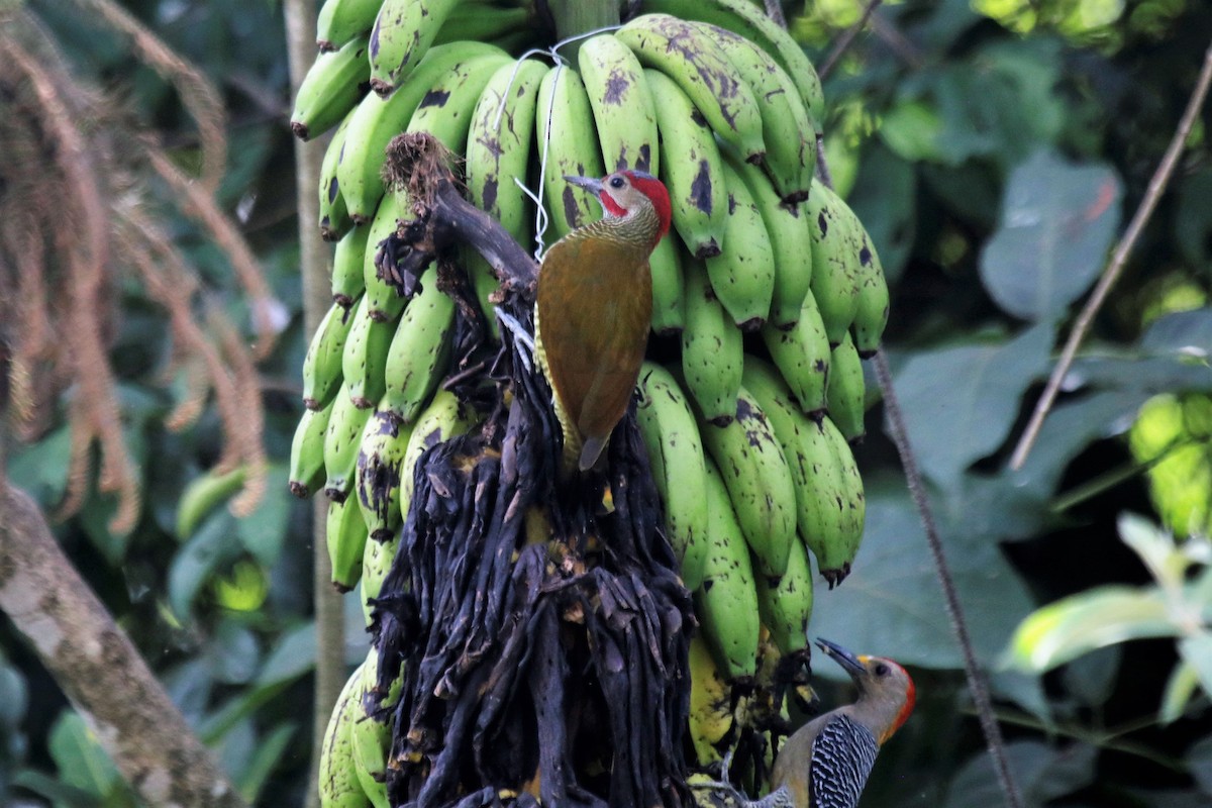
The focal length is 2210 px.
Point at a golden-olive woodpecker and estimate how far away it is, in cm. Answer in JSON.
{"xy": [600, 309], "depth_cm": 125.1}
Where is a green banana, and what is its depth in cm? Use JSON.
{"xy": [502, 164], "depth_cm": 132.9}
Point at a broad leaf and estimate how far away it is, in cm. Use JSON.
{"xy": [1050, 236], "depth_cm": 194.1}
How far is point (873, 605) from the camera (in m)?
1.82
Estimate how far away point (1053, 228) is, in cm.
193.7
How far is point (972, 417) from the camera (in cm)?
169.0
